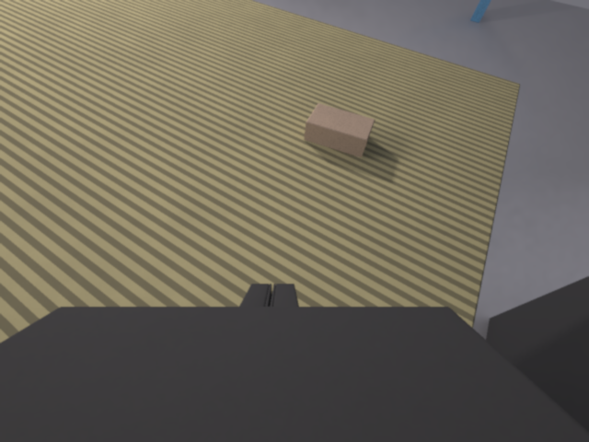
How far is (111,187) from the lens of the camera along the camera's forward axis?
22.9 centimetres

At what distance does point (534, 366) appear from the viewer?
0.57 m

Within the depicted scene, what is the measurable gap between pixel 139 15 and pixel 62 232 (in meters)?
0.44

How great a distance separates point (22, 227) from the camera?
201 mm

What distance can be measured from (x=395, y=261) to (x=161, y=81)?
1.123 feet

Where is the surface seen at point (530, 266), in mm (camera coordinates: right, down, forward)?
(822, 159, 928)

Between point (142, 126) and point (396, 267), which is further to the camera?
point (142, 126)

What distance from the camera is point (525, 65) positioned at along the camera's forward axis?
1.91m

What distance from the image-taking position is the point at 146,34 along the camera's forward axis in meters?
0.41

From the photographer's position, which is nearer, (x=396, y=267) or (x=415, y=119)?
(x=396, y=267)

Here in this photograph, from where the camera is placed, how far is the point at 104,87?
0.32 meters

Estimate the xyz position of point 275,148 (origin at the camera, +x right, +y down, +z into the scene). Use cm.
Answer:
(-1.9, -7.4, 27.4)

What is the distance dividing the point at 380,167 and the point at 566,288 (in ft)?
2.12

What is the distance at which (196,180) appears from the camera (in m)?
0.24

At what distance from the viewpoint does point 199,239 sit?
0.676 ft

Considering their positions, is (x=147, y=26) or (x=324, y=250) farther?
(x=147, y=26)

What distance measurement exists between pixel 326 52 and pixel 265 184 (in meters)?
0.29
